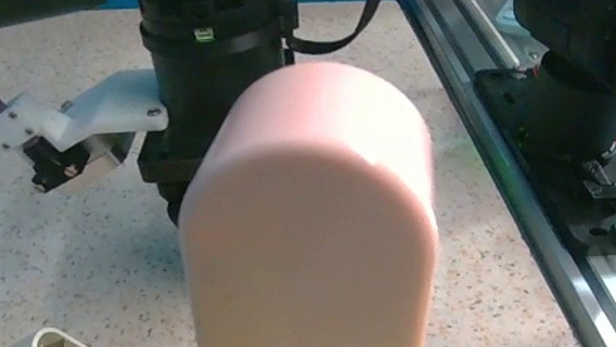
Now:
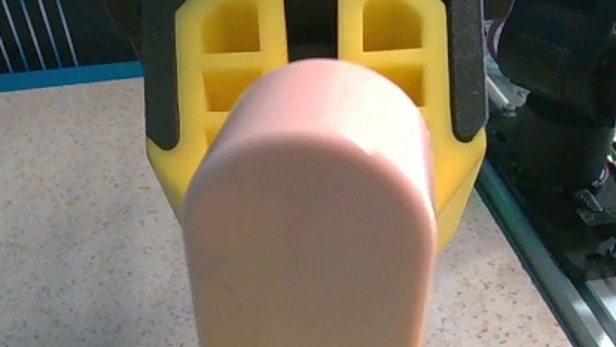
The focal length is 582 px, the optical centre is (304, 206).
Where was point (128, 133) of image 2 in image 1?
[112, 68]
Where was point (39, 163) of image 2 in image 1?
[16, 93]
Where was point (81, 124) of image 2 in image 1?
[64, 54]
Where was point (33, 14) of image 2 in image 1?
out of view
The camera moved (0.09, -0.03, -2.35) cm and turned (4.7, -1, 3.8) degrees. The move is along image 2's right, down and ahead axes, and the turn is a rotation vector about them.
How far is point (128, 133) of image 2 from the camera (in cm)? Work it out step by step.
In image 1: (112, 68)
Lens distortion: small
With the camera's turn undone = (112, 68) rotated by (-4.7, 1, -3.8) degrees = (119, 131)
Shift in x = 119 − 128 = -9 px, too small to triangulate
Estimated depth ≈ 52.4 cm
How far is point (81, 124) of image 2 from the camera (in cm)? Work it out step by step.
In image 1: (64, 54)
Lens distortion: small
With the camera's turn undone = (64, 54) rotated by (-4.7, 1, -3.8) degrees = (72, 120)
Shift in x = 72 − 81 = -9 px, too small to triangulate
Estimated depth ≈ 54.0 cm
